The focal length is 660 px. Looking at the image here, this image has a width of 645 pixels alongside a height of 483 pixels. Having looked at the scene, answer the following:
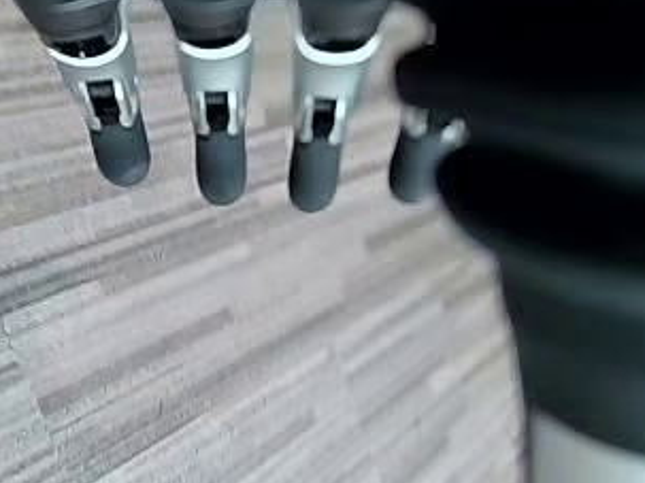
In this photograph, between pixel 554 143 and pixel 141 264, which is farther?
pixel 141 264

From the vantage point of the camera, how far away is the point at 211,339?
79.1 centimetres

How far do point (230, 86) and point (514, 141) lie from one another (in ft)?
0.32

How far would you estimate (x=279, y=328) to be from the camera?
872 mm

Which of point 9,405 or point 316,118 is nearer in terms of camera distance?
point 316,118

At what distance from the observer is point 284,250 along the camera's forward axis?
901 mm

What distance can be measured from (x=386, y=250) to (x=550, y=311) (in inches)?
39.55

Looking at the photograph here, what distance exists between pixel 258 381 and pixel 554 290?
2.614 ft

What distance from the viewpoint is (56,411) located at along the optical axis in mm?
643

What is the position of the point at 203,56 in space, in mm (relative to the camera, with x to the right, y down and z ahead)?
(-25, -38, 140)

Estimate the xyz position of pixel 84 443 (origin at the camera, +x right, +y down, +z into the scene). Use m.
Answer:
(-0.246, 0.209, 0.657)

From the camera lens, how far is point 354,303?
3.232 ft

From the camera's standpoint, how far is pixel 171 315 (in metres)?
0.76

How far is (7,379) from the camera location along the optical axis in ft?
2.02

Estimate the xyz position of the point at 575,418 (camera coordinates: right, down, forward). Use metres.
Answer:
(0.026, 0.018, 0.065)

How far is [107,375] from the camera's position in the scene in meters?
0.69

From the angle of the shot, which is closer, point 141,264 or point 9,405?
point 9,405

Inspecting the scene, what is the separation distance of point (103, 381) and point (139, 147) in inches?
22.97

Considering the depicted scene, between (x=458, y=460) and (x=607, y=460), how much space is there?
44.05 inches

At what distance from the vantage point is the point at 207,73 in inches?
5.69

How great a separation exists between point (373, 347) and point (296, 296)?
172 millimetres

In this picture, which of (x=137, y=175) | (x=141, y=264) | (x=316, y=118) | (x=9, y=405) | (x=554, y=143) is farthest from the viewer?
(x=141, y=264)

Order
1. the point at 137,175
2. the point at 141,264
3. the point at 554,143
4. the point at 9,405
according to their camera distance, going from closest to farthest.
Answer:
the point at 554,143, the point at 137,175, the point at 9,405, the point at 141,264
